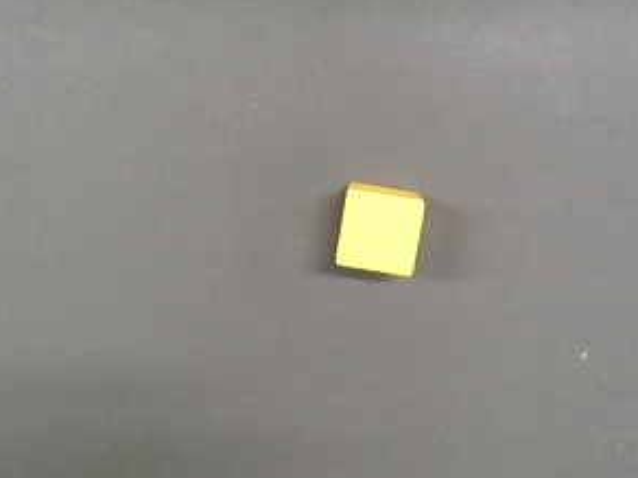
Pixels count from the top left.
the point at column 416, row 64 distance to camera: 22.6 in
the point at column 424, row 468 depth: 23.8 in
distance between the point at column 167, row 234 and the point at column 416, row 64: 8.2 in
